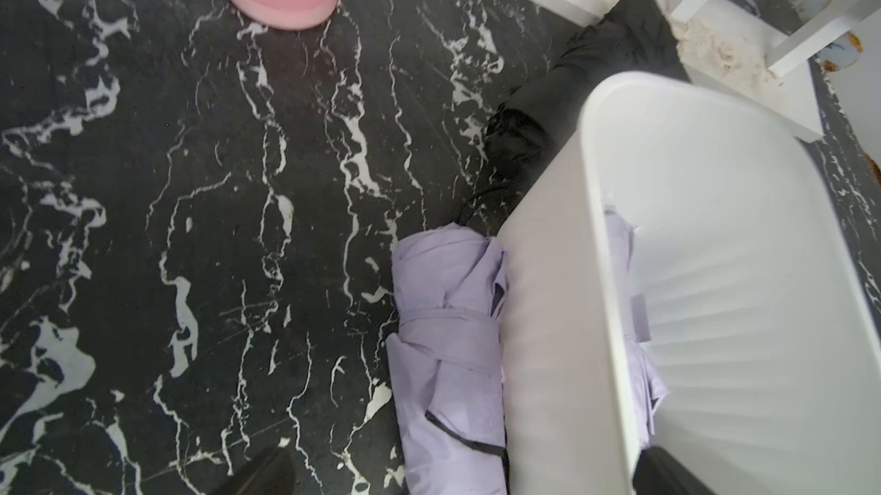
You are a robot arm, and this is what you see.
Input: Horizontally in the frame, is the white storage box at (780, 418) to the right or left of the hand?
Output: Right.
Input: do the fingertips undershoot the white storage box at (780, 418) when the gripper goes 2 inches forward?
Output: Yes.
